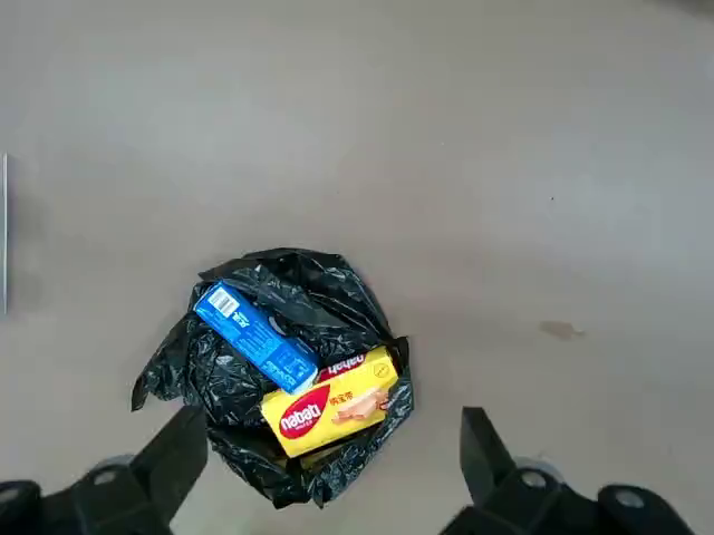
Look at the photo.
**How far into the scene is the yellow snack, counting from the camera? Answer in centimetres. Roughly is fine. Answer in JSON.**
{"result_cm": 62}

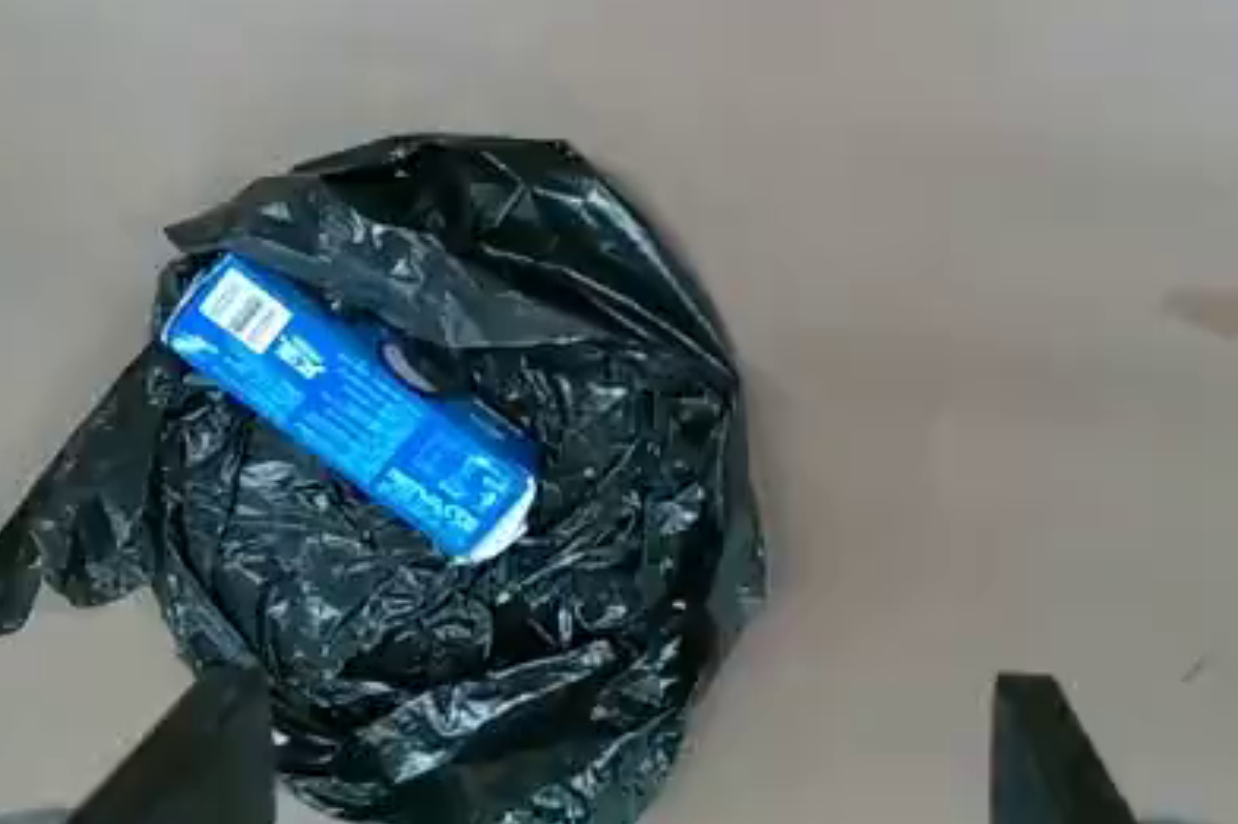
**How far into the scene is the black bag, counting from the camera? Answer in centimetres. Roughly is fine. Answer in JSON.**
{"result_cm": 63}

